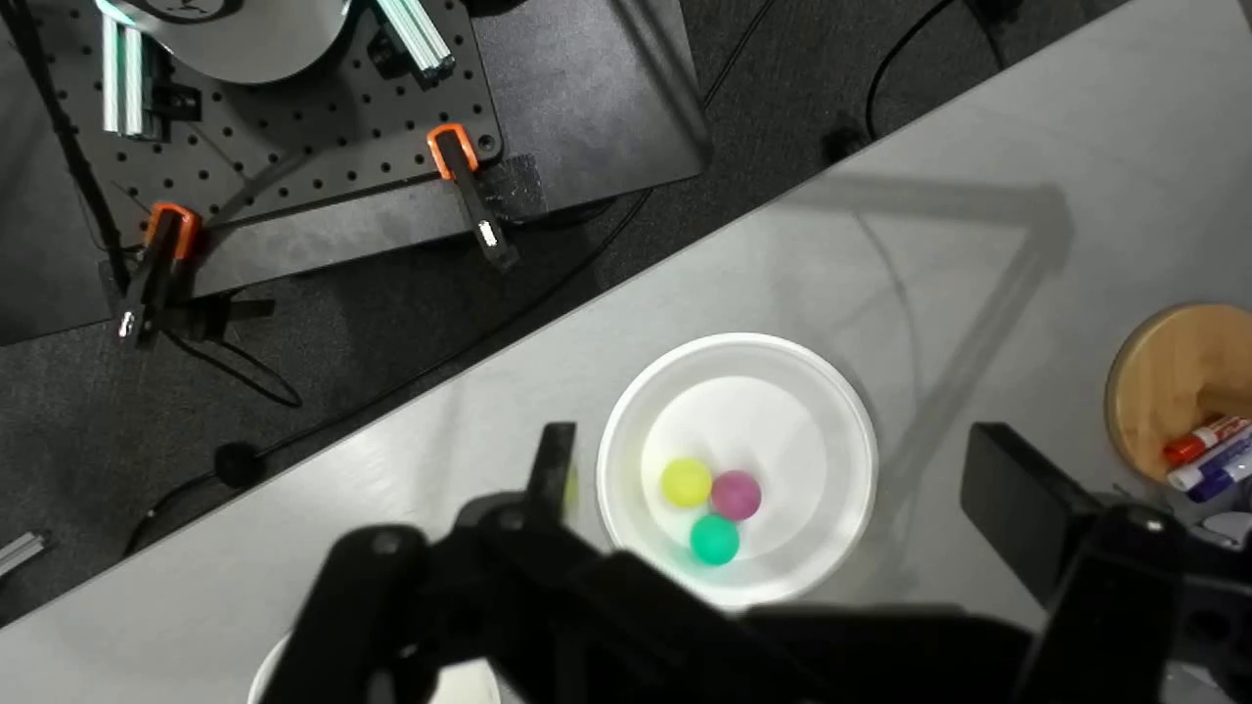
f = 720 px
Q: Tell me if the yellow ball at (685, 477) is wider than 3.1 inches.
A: no
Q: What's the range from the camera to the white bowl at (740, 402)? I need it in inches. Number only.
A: 22.8
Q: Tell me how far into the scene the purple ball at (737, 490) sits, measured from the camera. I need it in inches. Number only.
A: 21.9
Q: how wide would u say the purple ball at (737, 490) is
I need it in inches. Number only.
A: 1.5
